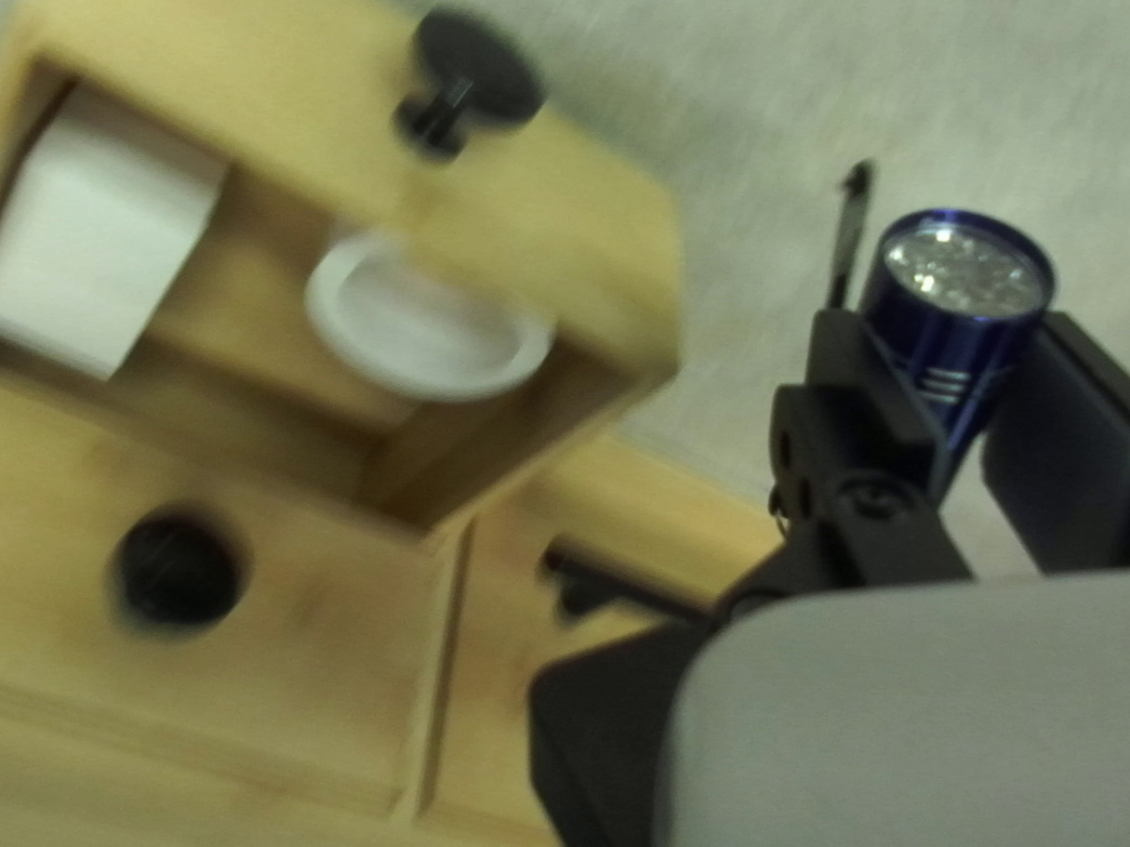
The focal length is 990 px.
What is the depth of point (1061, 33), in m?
0.237
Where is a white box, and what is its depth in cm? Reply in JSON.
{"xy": [95, 233], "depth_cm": 23.9}
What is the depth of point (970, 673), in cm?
7.3
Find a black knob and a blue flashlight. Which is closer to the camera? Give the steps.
Black knob: pixel (179, 568), depth: about 23.1 cm
Blue flashlight: pixel (955, 297), depth: about 14.6 cm
Comparison: 14.6 < 23.1
Answer: blue flashlight
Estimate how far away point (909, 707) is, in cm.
7.1
